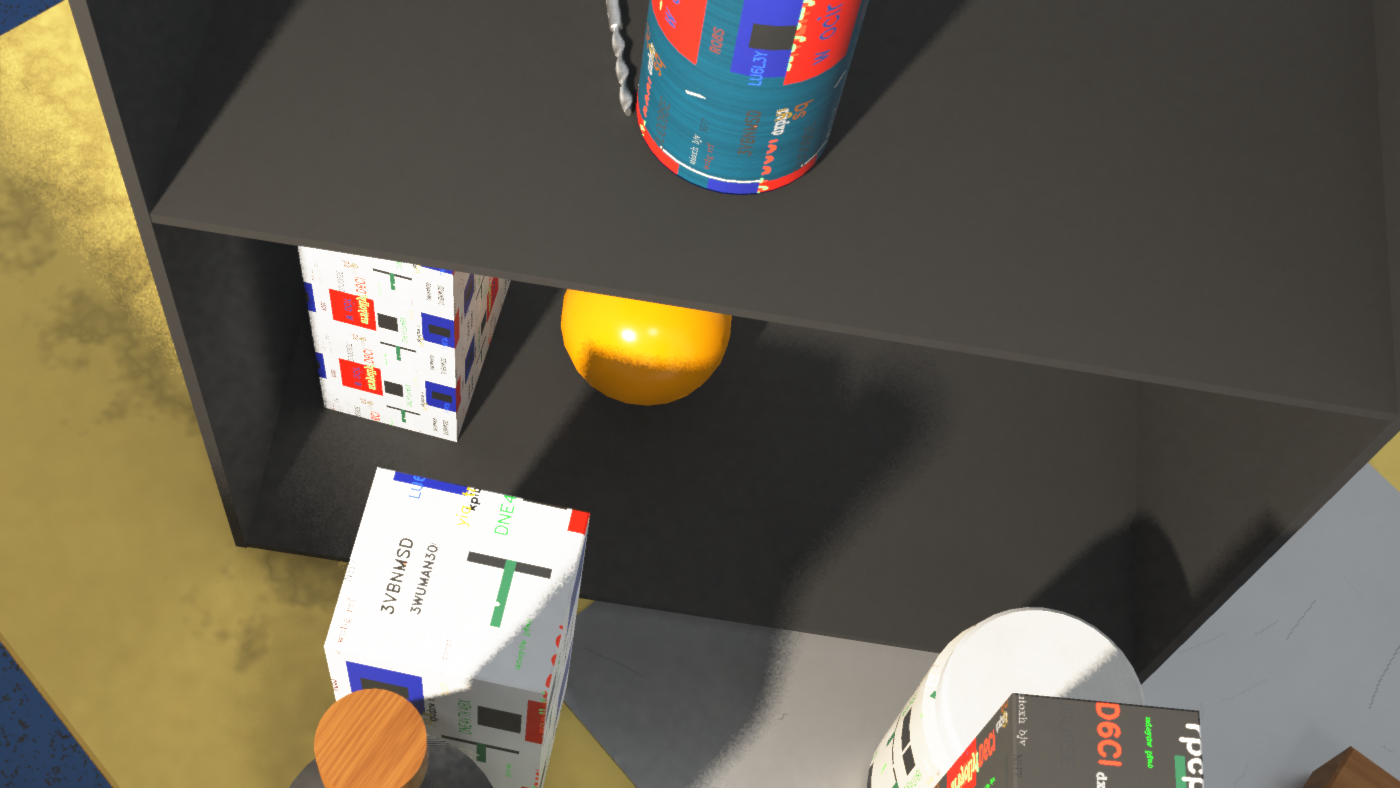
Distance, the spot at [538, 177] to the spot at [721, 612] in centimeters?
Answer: 29.3 centimetres
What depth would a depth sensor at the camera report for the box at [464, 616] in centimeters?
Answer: 62.4 centimetres
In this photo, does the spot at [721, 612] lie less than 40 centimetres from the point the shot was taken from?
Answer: No
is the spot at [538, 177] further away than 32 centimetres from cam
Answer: Yes
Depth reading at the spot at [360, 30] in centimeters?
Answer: 62.7 centimetres
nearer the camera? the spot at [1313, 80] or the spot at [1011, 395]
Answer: The spot at [1313, 80]
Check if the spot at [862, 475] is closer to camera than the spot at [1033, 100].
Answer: No
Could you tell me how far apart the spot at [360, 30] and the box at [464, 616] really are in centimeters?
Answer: 20.2 centimetres
